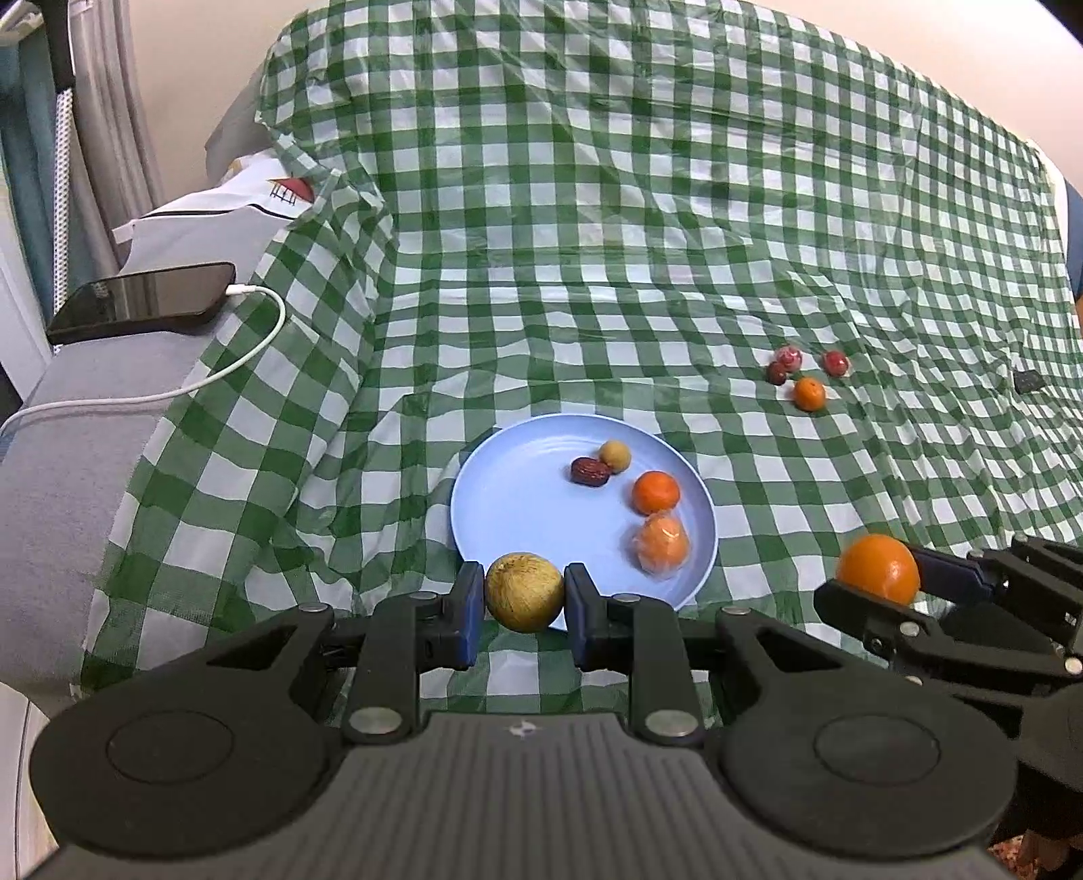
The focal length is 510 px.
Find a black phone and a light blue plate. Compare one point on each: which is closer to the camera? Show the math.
Black phone: pixel (182, 298), depth ≈ 29.0 cm
Light blue plate: pixel (516, 499), depth ≈ 39.0 cm
Comparison: 29.0 < 39.0
Answer: black phone
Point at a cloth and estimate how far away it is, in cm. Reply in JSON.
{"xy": [569, 203], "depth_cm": 62.1}
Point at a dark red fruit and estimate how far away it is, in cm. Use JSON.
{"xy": [836, 365], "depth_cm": 52.9}
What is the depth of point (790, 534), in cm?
38.0
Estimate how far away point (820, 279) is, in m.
0.643
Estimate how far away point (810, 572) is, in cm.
35.1
